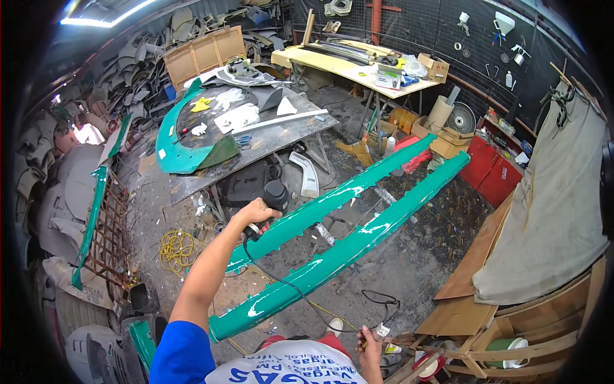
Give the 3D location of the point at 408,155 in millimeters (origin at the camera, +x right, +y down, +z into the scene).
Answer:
(614, -235, 1200)

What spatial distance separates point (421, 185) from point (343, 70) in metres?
1.564

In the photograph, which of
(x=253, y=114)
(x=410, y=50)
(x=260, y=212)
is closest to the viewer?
(x=260, y=212)

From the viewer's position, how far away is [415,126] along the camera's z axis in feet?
7.796

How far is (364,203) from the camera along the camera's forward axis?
6.386 ft

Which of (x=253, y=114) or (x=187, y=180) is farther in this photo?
(x=253, y=114)

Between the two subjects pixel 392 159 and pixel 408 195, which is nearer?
pixel 408 195

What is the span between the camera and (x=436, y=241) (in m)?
1.617

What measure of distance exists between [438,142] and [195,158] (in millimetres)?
2482

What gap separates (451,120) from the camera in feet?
6.672

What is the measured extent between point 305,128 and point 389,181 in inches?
47.41

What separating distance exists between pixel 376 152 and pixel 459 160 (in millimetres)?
1239

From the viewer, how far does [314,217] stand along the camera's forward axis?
0.968 meters

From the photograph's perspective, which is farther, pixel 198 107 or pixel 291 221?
pixel 198 107

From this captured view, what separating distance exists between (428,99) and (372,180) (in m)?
2.003

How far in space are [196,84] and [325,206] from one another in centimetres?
244.9

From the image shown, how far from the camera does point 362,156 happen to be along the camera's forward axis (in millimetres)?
2295

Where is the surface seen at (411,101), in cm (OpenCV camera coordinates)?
(142.9, -135.5, 248.9)

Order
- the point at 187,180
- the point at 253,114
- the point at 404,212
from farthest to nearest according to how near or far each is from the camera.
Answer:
the point at 253,114 → the point at 187,180 → the point at 404,212

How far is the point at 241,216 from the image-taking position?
470 millimetres

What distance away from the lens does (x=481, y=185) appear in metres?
1.821

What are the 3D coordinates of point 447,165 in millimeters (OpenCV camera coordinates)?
(905, -176, 1134)

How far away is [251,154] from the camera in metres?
1.118
